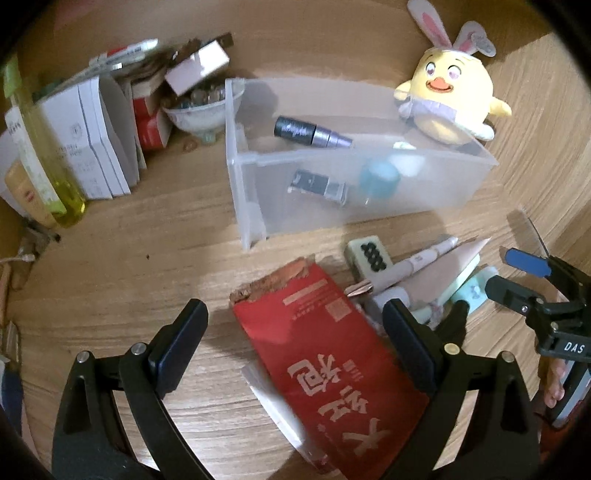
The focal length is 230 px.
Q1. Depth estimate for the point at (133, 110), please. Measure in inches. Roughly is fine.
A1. Around 6 inches

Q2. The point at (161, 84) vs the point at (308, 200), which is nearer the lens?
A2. The point at (308, 200)

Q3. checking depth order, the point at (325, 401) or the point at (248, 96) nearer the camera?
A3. The point at (325, 401)

